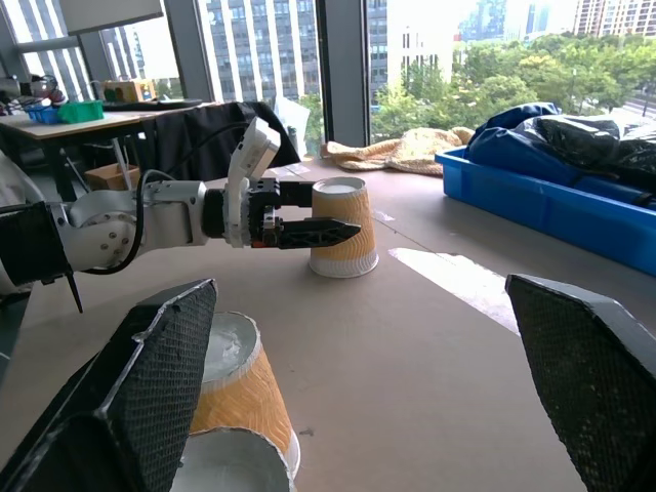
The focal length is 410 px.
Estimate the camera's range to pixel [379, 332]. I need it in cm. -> ~32cm
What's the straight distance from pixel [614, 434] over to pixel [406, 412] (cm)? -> ~20cm
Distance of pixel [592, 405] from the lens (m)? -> ~0.07m
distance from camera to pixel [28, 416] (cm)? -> ~28cm
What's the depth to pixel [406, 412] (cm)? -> ~25cm
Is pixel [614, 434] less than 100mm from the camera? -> yes
